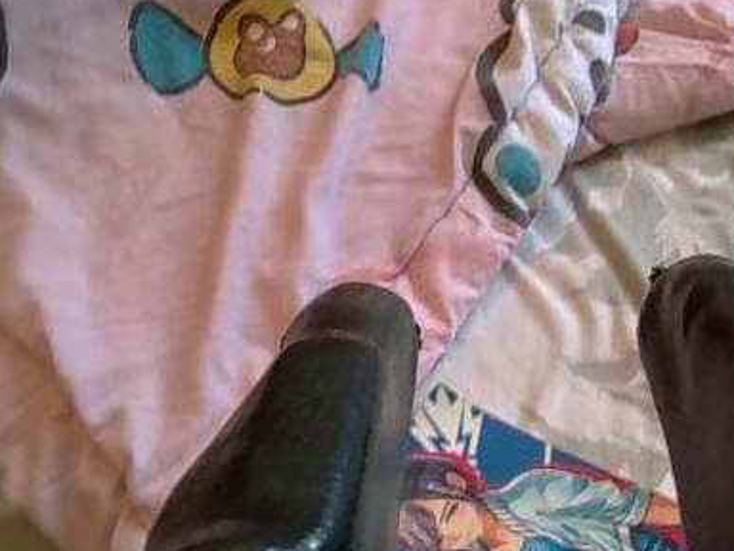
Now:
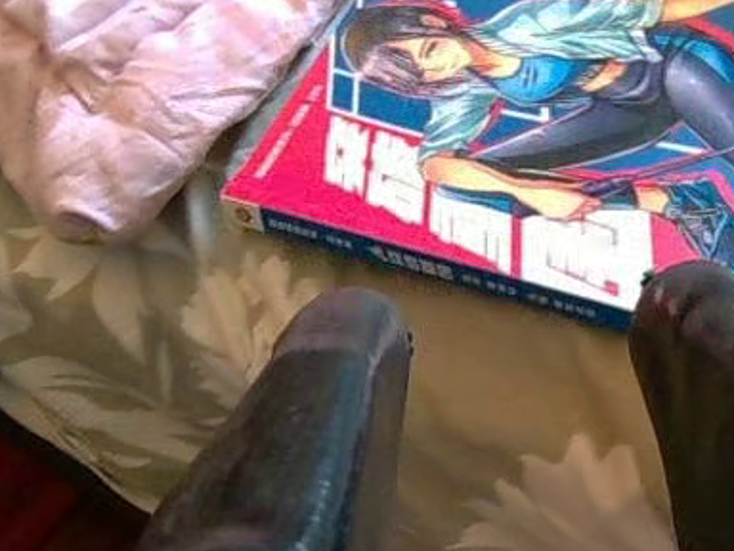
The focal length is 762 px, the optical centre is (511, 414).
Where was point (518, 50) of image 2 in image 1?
[524, 528]
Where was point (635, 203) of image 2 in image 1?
out of view
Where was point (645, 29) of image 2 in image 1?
[630, 527]
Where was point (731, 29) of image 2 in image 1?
hidden
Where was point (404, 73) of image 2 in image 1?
[425, 537]
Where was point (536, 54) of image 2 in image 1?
[538, 535]
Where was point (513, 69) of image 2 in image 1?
[516, 550]
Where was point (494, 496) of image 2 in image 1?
out of view
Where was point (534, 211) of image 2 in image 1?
out of view
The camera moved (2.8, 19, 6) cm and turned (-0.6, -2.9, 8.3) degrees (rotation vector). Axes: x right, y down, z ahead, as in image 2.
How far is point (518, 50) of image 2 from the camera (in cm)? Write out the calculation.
In image 1: (524, 528)
Lens distortion: small
Corrected for the turn = (524, 528) rotated by (0.6, 2.9, -8.3) degrees = (578, 514)
Parallax in y = 514 - 50 = 464 px
Pixels from centre = 514 - 414 = 100 px
Depth = (focal length × move down - pixels from centre × move ahead) / parallax = (762 × 19 - 100 × 6) / 464 = (14478 - 600) / 464 = 13878 / 464 = 29.9 cm
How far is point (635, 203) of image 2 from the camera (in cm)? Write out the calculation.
In image 1: out of view, so can't triangulate
Depth ≈ 25.7 cm
